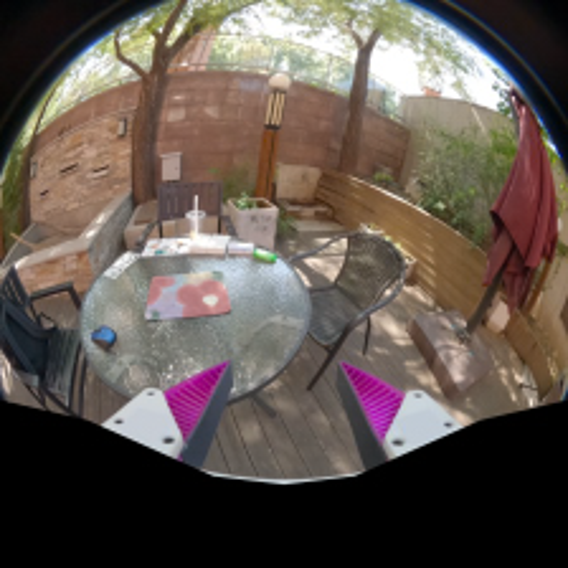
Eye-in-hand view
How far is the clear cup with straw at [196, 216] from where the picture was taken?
Approx. 87.1 cm.
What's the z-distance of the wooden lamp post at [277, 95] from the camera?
Approx. 181.2 cm.
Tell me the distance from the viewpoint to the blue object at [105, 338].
Approx. 40.7 cm.
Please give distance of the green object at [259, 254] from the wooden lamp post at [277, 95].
Approx. 223.4 cm.
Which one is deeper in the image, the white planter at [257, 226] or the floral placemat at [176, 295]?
The white planter.
